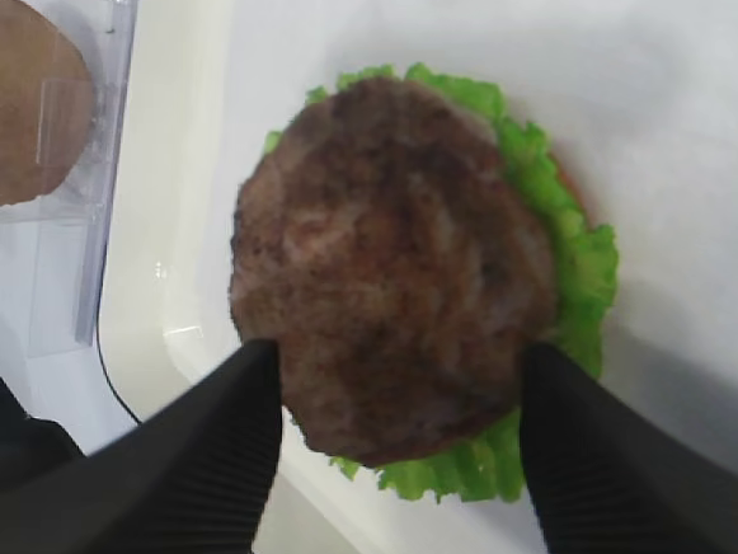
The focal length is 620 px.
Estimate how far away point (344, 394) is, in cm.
14.4
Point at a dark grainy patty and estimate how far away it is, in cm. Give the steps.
Position in the image: (394, 266)
Edges: (301, 113), (473, 433)
Size in pixels = sqrt((473 - 301)^2 + (433 - 113)^2) = 363 px
Physical size: about 8.5 cm
Depth = focal length * physical size / size in pixels = 620 * 8.5 / 363 = 14.5 cm
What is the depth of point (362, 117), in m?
0.136
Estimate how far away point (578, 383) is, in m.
0.100
